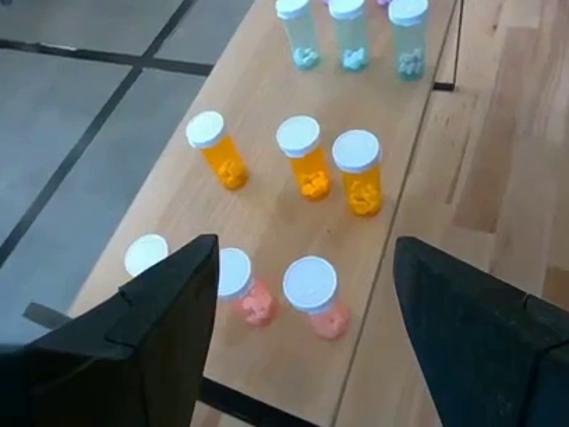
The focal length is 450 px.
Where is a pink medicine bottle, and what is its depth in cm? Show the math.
Pixel: (308, 279)
Endpoints: (298, 308), (336, 289)
Size in the image = √((336 - 298)² + (308 - 289)²) = 42 px
Physical size ≈ 2.1 cm
Distance = focal length · physical size / size in the image = 450 · 2.1 / 42 = 22.5 cm
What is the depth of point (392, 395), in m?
0.37
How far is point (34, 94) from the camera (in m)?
2.32
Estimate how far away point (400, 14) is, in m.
0.31
